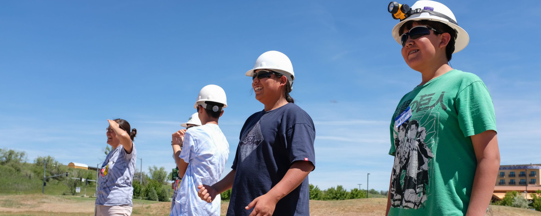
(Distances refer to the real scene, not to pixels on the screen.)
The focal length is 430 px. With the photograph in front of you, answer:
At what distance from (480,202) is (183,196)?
9.15 feet

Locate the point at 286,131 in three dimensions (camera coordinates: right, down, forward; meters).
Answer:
(0.11, 0.16, 2.84)

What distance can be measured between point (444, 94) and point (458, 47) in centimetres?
61

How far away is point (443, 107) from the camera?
2.23 meters

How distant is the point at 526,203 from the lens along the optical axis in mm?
37233

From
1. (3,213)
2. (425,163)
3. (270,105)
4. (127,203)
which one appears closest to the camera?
(425,163)

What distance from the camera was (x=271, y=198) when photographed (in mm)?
2517

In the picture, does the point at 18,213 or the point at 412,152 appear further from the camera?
the point at 18,213

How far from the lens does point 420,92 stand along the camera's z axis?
2.48 m

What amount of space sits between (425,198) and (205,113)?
2958 millimetres

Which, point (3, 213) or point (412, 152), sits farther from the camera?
point (3, 213)

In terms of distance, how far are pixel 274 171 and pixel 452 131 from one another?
1164 millimetres

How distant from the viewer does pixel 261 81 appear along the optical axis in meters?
3.21

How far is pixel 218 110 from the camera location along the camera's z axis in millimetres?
4754

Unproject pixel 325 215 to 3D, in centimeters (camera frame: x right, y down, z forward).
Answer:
(302, 588, 2338)

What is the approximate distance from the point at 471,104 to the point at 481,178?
37 centimetres

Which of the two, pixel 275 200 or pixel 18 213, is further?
pixel 18 213

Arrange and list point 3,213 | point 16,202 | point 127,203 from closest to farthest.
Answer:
1. point 127,203
2. point 3,213
3. point 16,202

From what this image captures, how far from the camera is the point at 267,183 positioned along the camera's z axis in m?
2.84

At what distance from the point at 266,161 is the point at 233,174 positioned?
2.13ft

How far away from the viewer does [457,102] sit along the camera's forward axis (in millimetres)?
2191

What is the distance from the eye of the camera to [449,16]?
2535 mm

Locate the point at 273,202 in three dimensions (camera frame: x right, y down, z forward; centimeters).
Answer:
(2, 56, 252)
